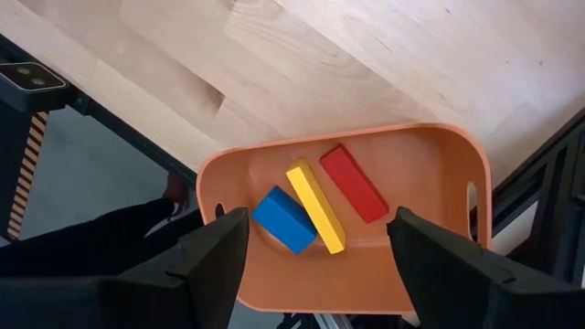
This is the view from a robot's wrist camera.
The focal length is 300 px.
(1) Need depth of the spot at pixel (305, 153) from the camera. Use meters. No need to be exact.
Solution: It's roughly 0.29 m from the lens.
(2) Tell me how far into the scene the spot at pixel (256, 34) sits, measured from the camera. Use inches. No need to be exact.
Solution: Its depth is about 10 in.
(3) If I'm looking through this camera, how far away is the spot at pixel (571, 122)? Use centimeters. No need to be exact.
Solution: It's roughly 23 cm from the lens.
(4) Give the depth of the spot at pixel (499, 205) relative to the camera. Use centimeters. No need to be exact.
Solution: 25 cm.
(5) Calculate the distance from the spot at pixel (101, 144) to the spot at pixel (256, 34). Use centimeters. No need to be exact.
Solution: Best guess: 141 cm.
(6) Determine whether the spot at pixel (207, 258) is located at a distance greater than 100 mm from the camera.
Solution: nope
